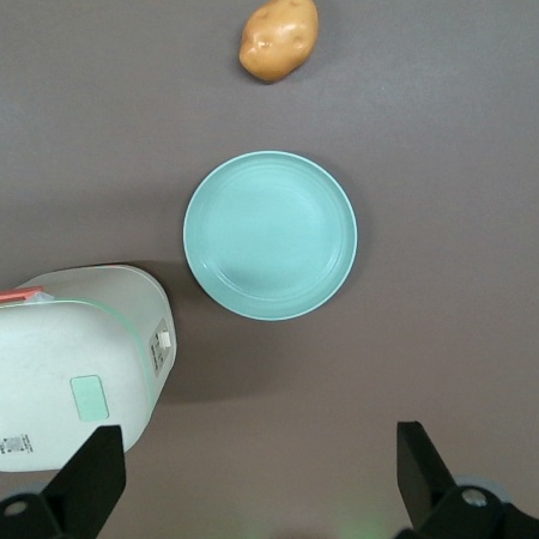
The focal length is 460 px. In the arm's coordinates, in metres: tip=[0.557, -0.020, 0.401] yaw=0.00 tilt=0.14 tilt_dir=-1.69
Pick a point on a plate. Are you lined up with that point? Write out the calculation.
Plate: pixel (271, 231)
Spot straight below the gripper: (292, 212)
Error right in the image ≈ -0.026 m
Error up in the image ≈ -0.023 m
Image right, in the arm's axes = (cos(yaw), sin(yaw)) = (cos(0.00), sin(0.00)) = (1.000, 0.000)
Image up, in the arm's axes = (-sin(yaw), cos(yaw)) = (0.000, 1.000)
Move = error right × image right + error up × image up = -0.026 × (1.000, 0.000) + (-0.023) × (0.000, 1.000) = (-0.026, -0.023) m
New position = tip + move = (0.557, -0.020) + (-0.026, -0.023) = (0.531, -0.043) m
Distance to move = √((-0.026)² + (-0.023)²) = 0.035 m
Lined up (within 0.02 m)? 0.035 ≥ 0.02, so no
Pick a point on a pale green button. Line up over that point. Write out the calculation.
Pale green button: pixel (88, 387)
Spot straight below the gripper: (292, 212)
Error right in the image ≈ -0.177 m
Error up in the image ≈ -0.120 m
Image right, in the arm's axes = (cos(yaw), sin(yaw)) = (cos(0.00), sin(0.00)) = (1.000, 0.000)
Image up, in the arm's axes = (-sin(yaw), cos(yaw)) = (0.000, 1.000)
Move = error right × image right + error up × image up = -0.177 × (1.000, 0.000) + (-0.120) × (0.000, 1.000) = (-0.177, -0.120) m
New position = tip + move = (0.557, -0.020) + (-0.177, -0.120) = (0.380, -0.140) m
Distance to move = √((-0.177)² + (-0.120)²) = 0.214 m
Already lined up (within 0.02 m)? 0.214 ≥ 0.02, so no
